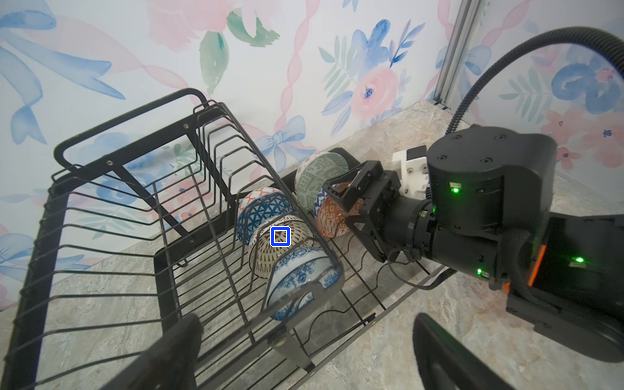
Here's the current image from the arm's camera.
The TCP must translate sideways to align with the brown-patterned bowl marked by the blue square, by 1.5 in left.
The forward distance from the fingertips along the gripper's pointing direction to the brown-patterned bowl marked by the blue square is 8.7 in.
